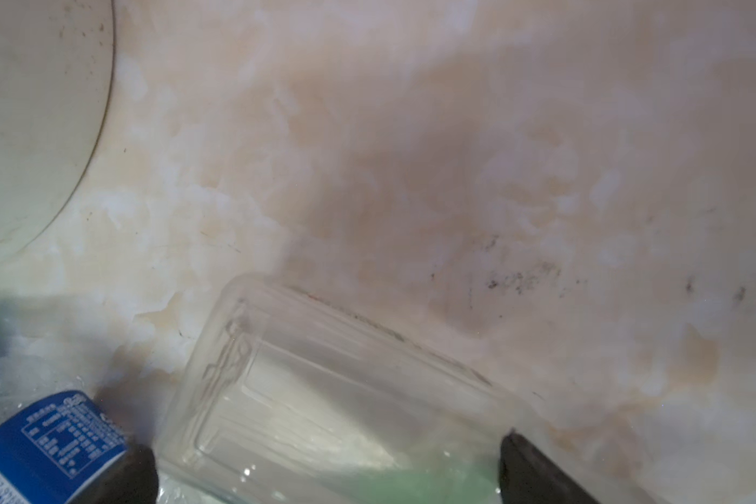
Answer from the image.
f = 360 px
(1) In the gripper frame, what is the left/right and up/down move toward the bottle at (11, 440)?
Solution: Left 118 mm and down 36 mm.
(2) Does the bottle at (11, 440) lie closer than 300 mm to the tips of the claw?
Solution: Yes.
